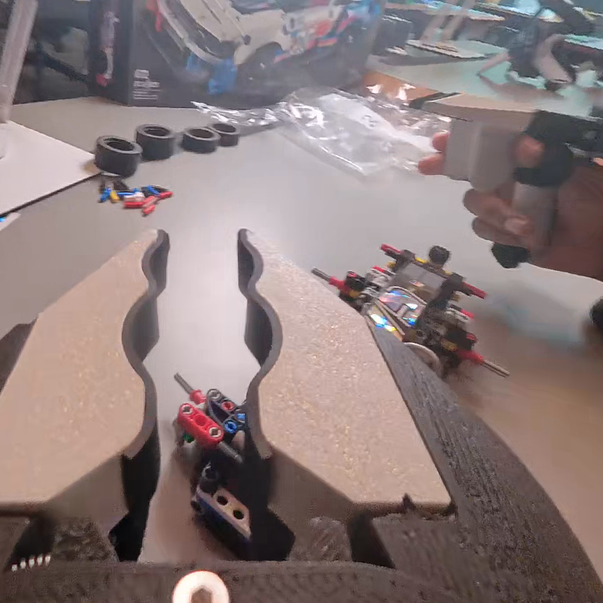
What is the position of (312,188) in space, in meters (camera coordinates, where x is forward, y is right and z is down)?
(0.510, 0.004, -0.122)

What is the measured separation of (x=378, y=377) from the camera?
8.9 cm

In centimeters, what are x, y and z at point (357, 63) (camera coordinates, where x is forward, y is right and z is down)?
(74.4, 7.6, -37.0)

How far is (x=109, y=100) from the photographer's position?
1.890ft

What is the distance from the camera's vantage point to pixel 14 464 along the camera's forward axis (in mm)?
62

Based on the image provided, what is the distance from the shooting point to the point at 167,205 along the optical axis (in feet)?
1.30

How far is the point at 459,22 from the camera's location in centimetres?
132.1

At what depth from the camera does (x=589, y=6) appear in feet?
14.19

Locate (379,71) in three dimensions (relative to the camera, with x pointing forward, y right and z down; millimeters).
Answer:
(787, 114, -374)

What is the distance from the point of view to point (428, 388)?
0.09m

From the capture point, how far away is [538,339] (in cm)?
39.2

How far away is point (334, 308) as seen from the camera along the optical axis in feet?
0.34
